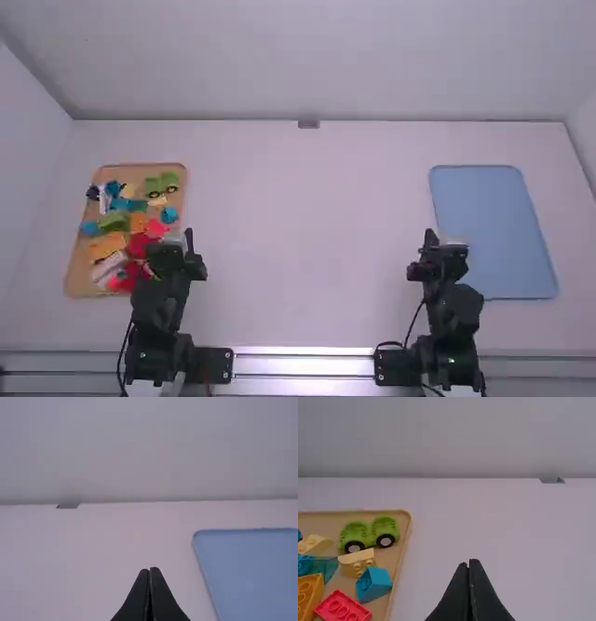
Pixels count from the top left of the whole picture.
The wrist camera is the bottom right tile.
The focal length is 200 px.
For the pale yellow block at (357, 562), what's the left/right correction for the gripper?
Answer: Left 15.7 cm.
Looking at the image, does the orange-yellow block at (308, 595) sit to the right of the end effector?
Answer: Nope.
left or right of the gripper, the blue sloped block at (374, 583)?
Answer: Left.
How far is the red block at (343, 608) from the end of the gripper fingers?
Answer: 23.7 cm.
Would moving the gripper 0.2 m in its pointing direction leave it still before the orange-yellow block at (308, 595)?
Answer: Nope.
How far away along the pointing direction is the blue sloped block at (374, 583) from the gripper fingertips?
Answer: 11.3 cm.
